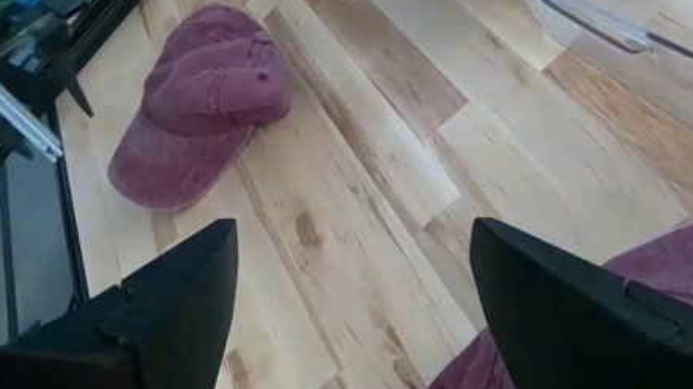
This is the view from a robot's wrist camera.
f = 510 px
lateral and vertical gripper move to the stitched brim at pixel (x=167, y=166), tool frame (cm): left: 14.4, down: 11.9
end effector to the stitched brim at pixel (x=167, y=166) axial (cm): 33.0
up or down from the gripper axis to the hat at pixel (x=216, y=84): down
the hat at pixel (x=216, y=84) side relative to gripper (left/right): left
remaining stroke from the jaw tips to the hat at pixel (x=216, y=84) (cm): 31.6
